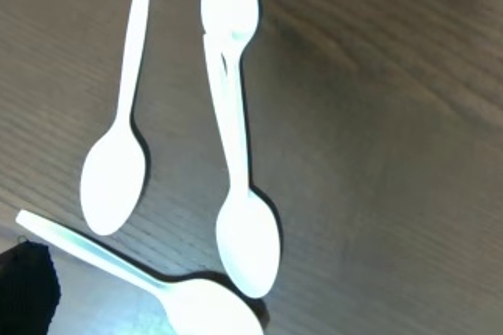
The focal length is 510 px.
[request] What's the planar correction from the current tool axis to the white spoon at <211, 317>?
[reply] left: 45 millimeters / down: 186 millimeters
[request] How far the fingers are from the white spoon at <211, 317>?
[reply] 240 millimeters
